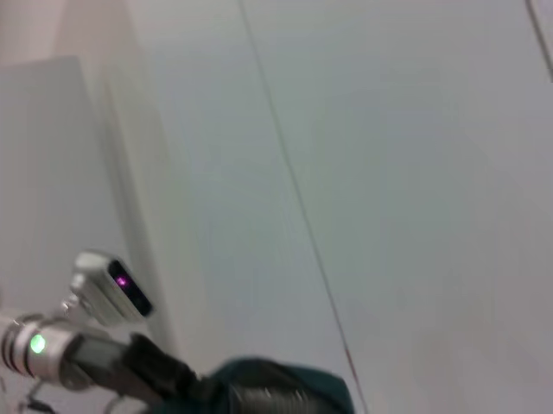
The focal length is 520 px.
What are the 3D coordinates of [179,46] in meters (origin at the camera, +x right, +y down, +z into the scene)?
(-0.176, -0.278, 0.899)

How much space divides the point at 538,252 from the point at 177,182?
0.72 meters

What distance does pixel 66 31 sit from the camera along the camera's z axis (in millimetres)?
1446

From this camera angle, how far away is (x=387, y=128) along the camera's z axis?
545 millimetres

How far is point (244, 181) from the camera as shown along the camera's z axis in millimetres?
804

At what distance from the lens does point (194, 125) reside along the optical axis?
91.0 centimetres

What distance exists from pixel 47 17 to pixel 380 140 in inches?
54.74

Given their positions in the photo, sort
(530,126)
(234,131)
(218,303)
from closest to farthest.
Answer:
(530,126) < (234,131) < (218,303)

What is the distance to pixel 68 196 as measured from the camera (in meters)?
1.33

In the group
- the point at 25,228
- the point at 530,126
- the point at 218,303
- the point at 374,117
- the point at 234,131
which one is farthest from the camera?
the point at 25,228

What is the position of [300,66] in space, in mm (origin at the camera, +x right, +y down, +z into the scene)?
(22, -173, 638)

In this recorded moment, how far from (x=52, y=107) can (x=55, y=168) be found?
0.545 ft

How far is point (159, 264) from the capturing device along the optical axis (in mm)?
1198

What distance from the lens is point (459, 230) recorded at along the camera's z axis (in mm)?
500

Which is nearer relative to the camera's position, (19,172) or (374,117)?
(374,117)

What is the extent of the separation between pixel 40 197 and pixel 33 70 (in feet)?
1.13

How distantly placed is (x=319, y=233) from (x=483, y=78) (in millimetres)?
290

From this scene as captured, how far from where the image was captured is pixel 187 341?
113.7cm

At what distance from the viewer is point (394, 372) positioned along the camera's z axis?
611 mm

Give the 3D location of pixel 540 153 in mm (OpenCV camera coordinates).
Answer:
(207, -45, 425)

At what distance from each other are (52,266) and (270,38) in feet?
2.92

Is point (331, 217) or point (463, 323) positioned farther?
point (331, 217)

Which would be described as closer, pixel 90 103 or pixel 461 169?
pixel 461 169
